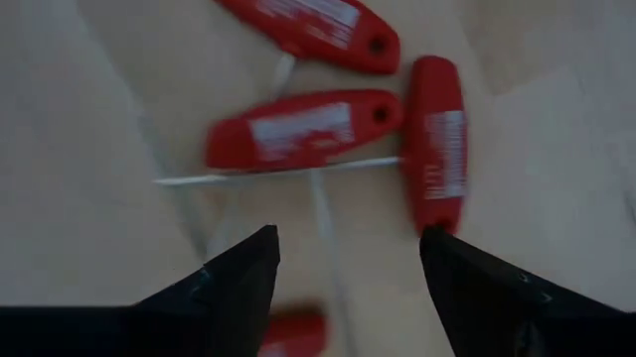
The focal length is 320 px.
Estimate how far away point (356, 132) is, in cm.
11.7
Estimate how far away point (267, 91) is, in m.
0.12
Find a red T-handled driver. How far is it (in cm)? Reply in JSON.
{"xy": [435, 138], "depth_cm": 11.6}
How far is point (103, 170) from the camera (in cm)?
12.7
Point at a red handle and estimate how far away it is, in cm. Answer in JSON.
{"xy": [332, 31], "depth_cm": 10.9}
